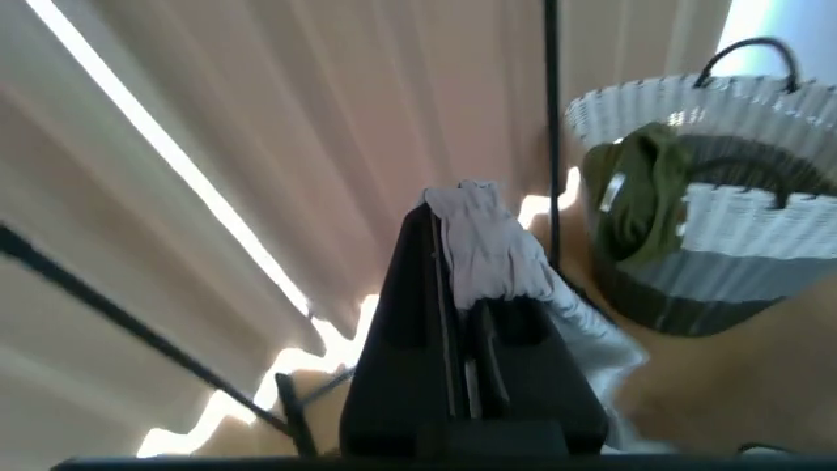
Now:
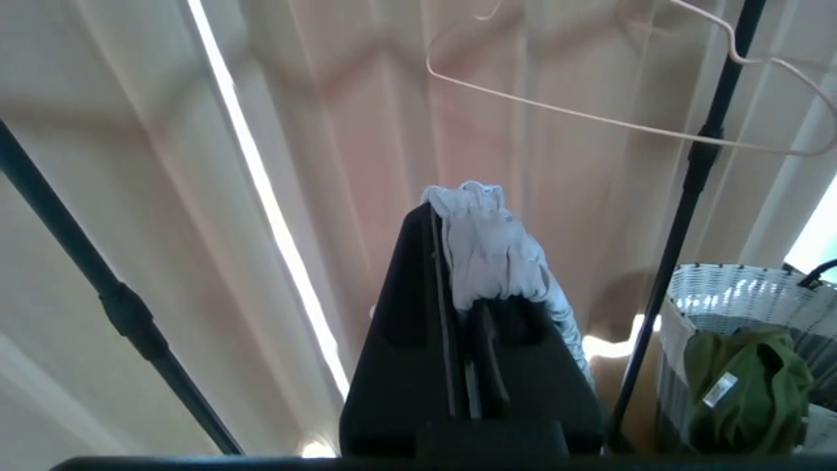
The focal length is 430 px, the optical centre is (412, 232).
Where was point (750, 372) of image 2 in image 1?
[634, 169]
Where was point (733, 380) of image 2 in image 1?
[621, 178]
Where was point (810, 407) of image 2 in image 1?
[689, 186]
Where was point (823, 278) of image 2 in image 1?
[713, 74]
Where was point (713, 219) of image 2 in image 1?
[621, 47]
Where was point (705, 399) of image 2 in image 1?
[602, 205]
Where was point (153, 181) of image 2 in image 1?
out of view
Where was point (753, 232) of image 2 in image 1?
[669, 56]
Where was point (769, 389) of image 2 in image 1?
[651, 180]
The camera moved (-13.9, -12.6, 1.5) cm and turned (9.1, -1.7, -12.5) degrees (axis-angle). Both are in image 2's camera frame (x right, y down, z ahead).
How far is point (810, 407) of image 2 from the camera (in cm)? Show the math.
Match in image 1: (689, 186)
Lens distortion: small
Corrected for the turn = (689, 186) rotated by (-9.1, 1.7, 12.5) degrees = (705, 318)
Disparity in x = 705 − 810 = -105 px
Pixels from centre = 705 − 412 = 293 px
Depth = (focal length × move right − pixels from centre × move ahead) / disparity = (430 × (-13.9) − 293 × 1.5) / (-105) = (-5977 − 439.5) / (-105) = -6416.5 / (-105) = 61.1 cm
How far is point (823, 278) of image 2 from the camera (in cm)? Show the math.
Match in image 1: (713, 74)
Lens distortion: small
Corrected for the turn = (713, 74) rotated by (-9.1, 1.7, 12.5) degrees = (742, 213)
Disparity in x = 742 − 823 = -81 px
Pixels from centre = 742 − 412 = 330 px
Depth = (focal length × move right − pixels from centre × move ahead) / disparity = (430 × (-13.9) − 330 × 1.5) / (-81) = (-5977 − 495) / (-81) = -6472 / (-81) = 79.9 cm
